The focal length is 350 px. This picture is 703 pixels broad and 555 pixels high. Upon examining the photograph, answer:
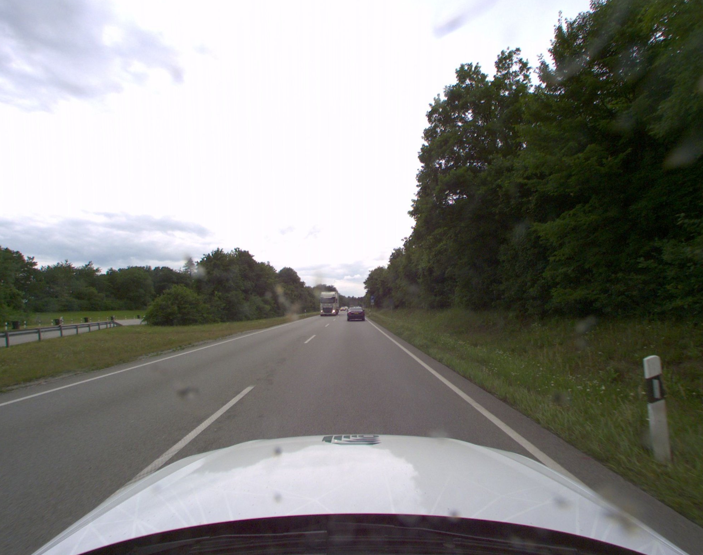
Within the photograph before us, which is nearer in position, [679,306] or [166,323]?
[679,306]

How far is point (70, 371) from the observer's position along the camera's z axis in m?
8.62

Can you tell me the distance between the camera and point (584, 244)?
36.8 feet

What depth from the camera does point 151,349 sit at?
1328 cm

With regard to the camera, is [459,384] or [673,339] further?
[673,339]

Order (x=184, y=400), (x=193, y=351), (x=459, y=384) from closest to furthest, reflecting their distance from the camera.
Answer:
1. (x=184, y=400)
2. (x=459, y=384)
3. (x=193, y=351)

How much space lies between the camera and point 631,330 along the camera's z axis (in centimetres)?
846

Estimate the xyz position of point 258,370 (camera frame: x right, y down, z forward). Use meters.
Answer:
(-2.29, 2.24, 8.25)

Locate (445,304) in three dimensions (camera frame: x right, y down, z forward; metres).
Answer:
(7.36, 2.19, 27.42)

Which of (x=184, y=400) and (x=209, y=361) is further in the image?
(x=209, y=361)

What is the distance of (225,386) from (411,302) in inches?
1497

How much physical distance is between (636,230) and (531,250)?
3.05 m

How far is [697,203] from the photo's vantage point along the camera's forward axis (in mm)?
8033

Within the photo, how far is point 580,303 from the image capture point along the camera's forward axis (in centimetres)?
1092

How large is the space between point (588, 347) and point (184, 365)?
10.6 metres

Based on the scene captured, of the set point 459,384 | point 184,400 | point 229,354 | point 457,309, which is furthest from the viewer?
point 457,309

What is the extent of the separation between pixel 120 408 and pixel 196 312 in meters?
41.8

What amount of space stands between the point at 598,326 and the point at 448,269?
15.4 m

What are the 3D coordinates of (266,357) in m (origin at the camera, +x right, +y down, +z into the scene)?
(-2.59, 2.42, 10.30)

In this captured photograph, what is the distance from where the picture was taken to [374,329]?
2216 cm

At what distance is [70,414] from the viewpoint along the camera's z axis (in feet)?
16.0

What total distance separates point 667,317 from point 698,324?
1010 mm

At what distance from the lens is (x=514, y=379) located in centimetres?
646
